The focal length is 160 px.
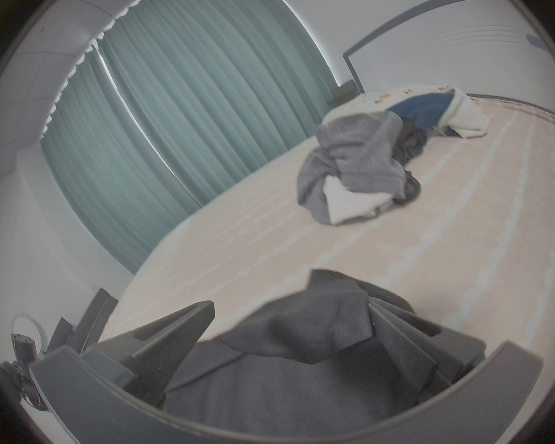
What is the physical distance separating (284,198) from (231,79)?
4.279 ft

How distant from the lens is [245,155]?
1335 millimetres

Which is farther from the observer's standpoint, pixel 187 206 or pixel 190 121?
pixel 187 206

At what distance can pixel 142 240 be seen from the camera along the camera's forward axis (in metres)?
1.580

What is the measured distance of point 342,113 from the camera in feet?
2.416

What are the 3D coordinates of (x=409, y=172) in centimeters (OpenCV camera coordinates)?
(19.5, -7.3, 18.6)

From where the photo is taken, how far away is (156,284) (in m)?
0.486

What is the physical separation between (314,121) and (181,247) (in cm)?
145.4

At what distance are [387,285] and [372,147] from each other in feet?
0.563

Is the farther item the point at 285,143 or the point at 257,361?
the point at 285,143

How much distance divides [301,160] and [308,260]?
55.8 centimetres

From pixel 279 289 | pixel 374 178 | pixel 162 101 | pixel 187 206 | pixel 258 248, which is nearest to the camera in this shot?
pixel 374 178

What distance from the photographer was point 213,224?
631 mm

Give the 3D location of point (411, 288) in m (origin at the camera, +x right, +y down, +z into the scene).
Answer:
(0.127, 0.064, 0.116)

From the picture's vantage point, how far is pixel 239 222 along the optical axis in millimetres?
485

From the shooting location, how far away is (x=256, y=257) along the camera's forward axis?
291 mm

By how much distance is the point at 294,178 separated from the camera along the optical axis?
0.515 metres

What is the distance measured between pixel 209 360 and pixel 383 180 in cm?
31.9

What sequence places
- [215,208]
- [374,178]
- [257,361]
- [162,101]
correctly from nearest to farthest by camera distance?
[257,361], [374,178], [215,208], [162,101]

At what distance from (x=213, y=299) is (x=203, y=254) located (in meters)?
0.212

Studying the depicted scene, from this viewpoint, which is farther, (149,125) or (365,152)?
(149,125)

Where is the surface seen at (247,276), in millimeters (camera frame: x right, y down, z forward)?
(-52, 93, 263)

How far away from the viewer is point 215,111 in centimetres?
112.0
